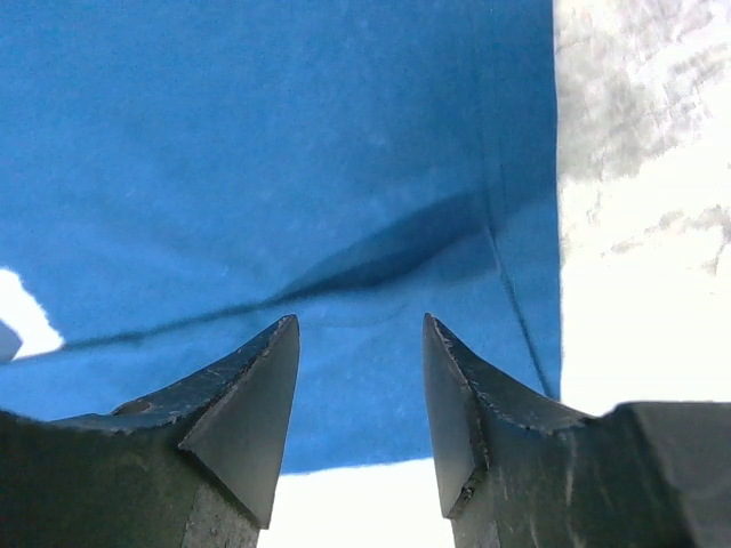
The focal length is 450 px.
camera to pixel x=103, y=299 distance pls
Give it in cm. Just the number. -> 22.9
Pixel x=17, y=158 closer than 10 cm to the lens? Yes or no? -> no
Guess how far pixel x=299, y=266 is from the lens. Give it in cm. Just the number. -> 20.4
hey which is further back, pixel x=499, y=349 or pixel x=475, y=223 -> pixel x=499, y=349
